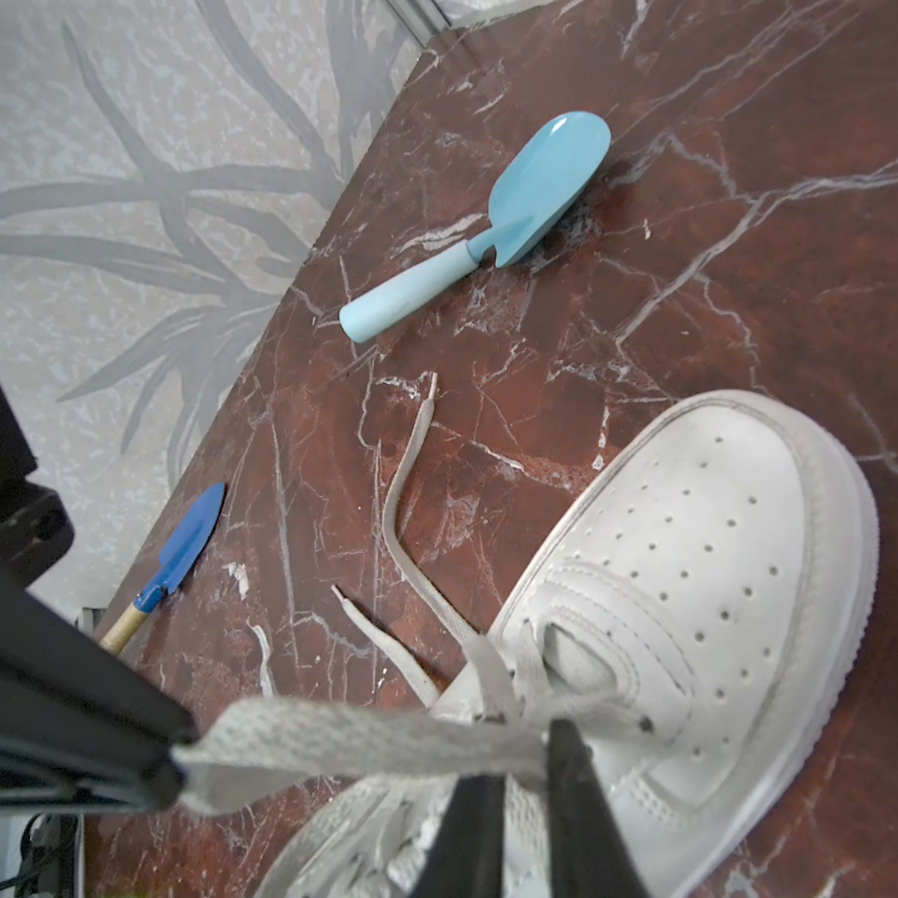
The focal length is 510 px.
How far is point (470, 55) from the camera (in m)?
0.443
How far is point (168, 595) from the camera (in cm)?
45.0
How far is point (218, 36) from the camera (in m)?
0.468
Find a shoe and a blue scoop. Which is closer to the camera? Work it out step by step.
Shoe: pixel (676, 631), depth ≈ 11.3 cm
Blue scoop: pixel (551, 170), depth ≈ 28.3 cm
Depths: 11.3 < 28.3
Closer to the camera: shoe
